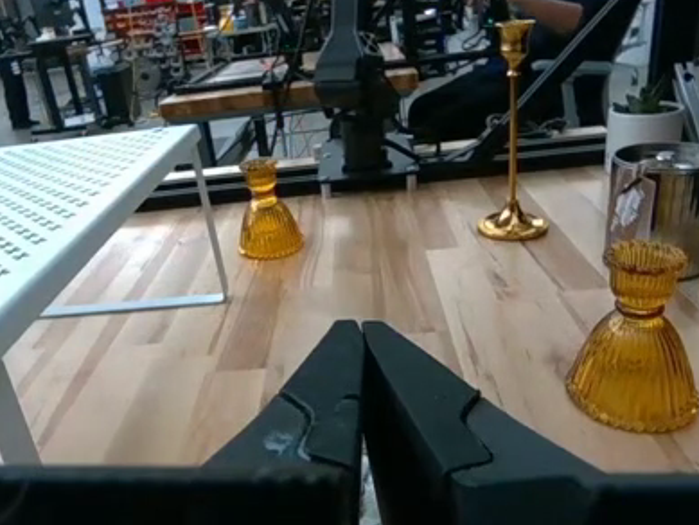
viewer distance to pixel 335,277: 21.7 inches.
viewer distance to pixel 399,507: 3.1 inches.
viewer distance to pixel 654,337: 12.9 inches.
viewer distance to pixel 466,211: 26.4 inches.
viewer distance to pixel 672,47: 29.2 inches.
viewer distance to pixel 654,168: 18.1 inches.
